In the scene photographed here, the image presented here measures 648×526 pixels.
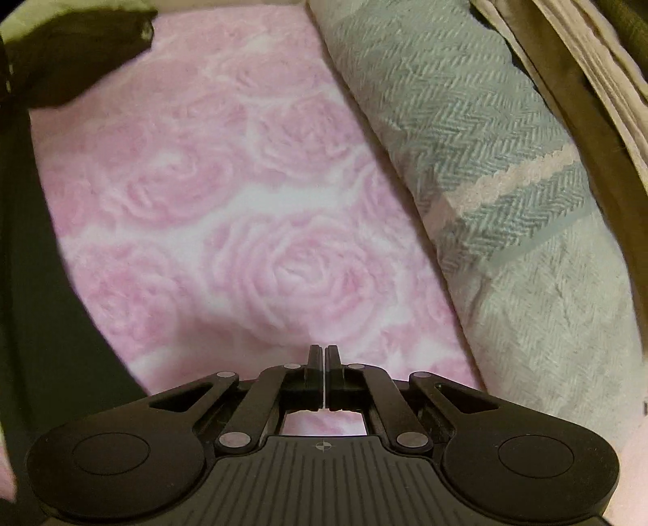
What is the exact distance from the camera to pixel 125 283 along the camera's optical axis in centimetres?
15.6

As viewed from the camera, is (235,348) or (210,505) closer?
(210,505)

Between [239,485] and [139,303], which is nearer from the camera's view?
[239,485]

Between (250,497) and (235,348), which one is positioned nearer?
(250,497)

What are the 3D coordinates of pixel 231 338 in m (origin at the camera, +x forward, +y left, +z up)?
(0.164, 0.055, -0.033)

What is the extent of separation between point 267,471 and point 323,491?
0.46 inches

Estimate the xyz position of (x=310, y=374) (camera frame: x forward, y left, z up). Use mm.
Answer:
(95, 5, -30)

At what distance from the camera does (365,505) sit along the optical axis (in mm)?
41

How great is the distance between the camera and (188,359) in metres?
0.15

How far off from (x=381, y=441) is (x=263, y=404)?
0.102ft

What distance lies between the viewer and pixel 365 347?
0.591ft

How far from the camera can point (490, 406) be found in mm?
66

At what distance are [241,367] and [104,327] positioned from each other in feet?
0.30

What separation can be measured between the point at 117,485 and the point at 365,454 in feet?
0.17

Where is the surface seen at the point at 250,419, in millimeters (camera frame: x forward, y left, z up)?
(63, 18, -32)

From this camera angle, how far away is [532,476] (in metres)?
0.04

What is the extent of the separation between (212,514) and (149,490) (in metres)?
0.01

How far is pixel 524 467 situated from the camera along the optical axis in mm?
42

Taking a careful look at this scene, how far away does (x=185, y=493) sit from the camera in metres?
0.04

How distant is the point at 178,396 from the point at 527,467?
3.40 inches

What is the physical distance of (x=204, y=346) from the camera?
0.522 feet
